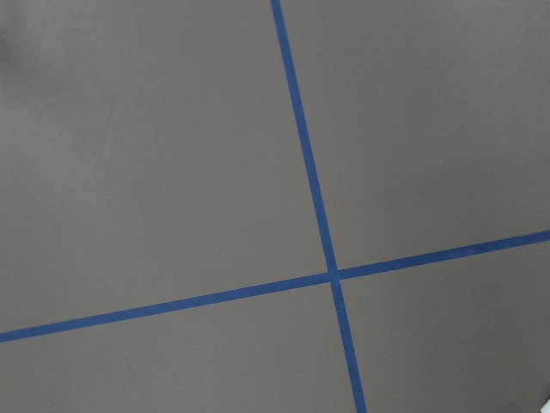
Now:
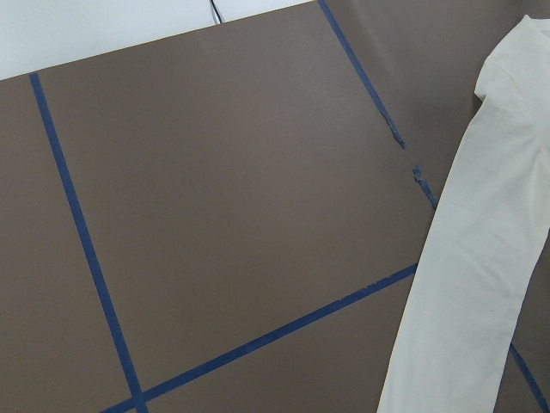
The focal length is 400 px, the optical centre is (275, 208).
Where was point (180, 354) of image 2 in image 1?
[380, 244]
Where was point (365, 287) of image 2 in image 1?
out of view
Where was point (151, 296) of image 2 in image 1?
[360, 180]
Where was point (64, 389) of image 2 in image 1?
[268, 248]
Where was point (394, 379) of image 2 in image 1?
out of view
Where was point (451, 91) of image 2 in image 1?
out of view
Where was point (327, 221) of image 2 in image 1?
out of view
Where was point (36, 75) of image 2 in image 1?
out of view
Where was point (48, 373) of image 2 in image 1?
[255, 230]
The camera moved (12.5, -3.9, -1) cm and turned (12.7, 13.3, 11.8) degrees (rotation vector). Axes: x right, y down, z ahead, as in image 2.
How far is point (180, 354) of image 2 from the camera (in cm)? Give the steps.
Same point in image 1: (380, 244)
Lens distortion: small
Without the rotation = (380, 244) rotated by (-12.7, -13.3, -11.8) degrees = (302, 320)
Shift in x = 302 − 180 = 122 px
Pixels from centre = 302 − 275 = 27 px
Depth = (focal length × move right − pixels from centre × move ahead) ÷ shift = (400 × 12.5 − 27 × (-1)) ÷ 122 = (5000 − (-27)) ÷ 122 = 5027 ÷ 122 = 41.2 cm
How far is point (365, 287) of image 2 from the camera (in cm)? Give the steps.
Same point in image 1: out of view, so can't triangulate
Depth by eye ≈ 46.5 cm
